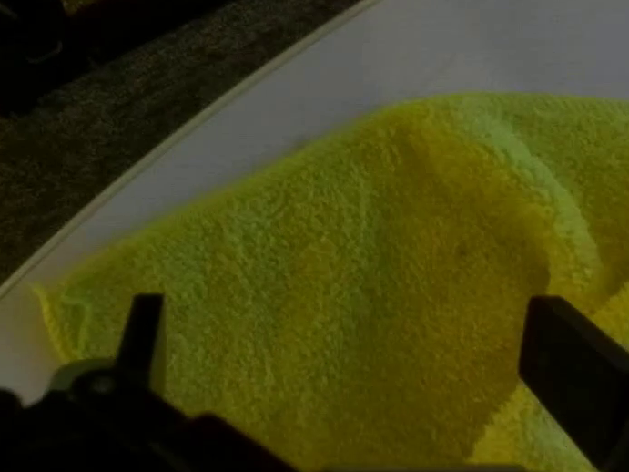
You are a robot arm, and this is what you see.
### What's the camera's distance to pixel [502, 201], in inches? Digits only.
8.6

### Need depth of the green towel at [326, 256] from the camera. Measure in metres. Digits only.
0.217

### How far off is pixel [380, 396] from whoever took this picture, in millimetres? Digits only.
228

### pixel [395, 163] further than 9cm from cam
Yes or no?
yes

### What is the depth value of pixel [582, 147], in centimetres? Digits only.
21.9

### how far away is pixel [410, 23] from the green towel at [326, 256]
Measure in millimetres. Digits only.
76

